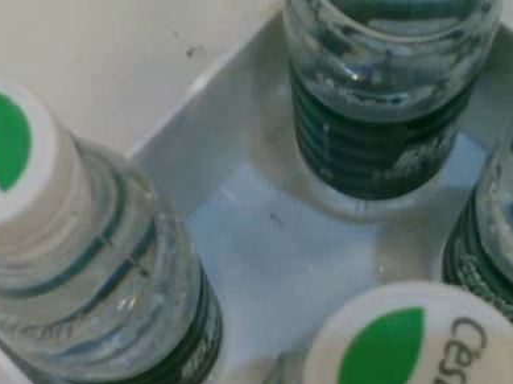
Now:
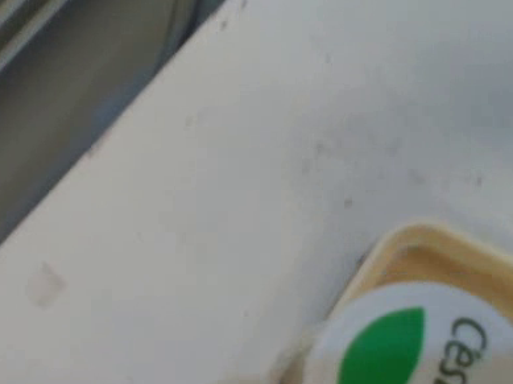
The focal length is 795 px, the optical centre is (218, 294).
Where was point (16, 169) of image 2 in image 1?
out of view
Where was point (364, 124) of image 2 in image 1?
out of view
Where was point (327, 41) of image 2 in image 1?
out of view
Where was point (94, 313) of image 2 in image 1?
out of view
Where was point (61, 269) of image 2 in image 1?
out of view
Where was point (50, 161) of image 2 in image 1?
out of view
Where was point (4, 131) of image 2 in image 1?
out of view
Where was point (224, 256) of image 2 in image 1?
out of view
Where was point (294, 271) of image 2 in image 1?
out of view
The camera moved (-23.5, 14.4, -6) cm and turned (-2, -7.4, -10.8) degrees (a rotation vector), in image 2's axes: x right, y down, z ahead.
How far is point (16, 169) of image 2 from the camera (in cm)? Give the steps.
Match in image 1: out of view, so can't triangulate
Depth by eye: about 50.0 cm
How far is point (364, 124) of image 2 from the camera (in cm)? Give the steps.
Match in image 1: out of view, so can't triangulate
Depth by eye: about 42.9 cm
